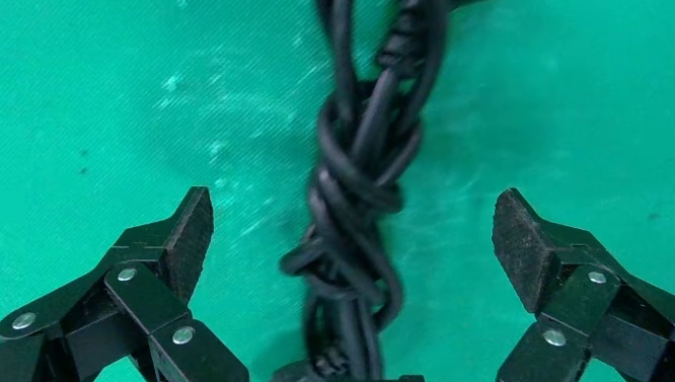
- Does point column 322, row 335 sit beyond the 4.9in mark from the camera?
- yes
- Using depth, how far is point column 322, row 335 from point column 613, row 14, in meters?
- ~0.18m
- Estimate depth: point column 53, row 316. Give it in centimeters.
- Roughly 9cm.
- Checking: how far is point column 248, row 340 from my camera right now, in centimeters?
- It's 22cm away.
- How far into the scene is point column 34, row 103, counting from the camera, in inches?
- Roughly 7in.
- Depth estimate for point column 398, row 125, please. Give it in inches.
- The depth is 6in.
